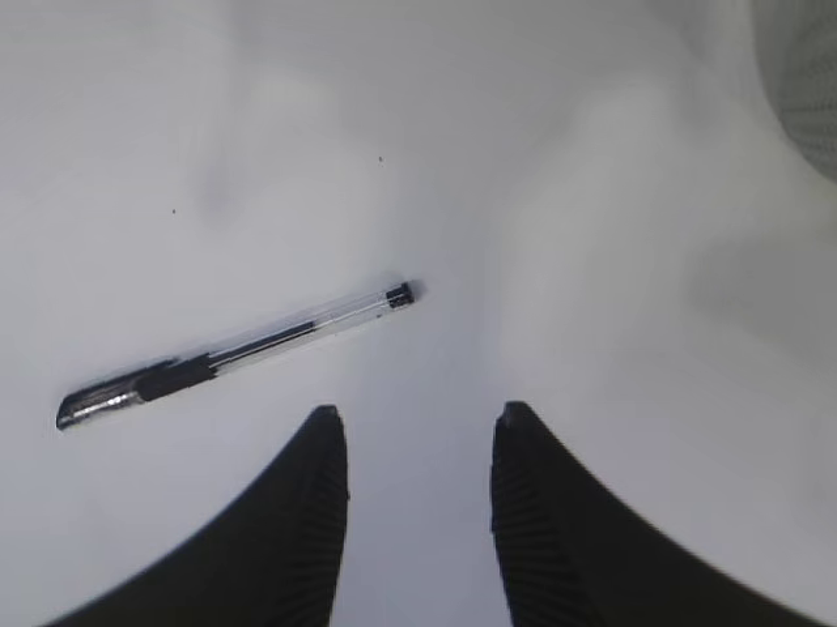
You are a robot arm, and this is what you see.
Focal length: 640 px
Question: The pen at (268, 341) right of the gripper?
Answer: No.

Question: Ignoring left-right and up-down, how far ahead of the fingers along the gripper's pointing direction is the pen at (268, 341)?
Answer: Around 0.118 m.

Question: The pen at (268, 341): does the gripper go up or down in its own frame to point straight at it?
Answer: Down.

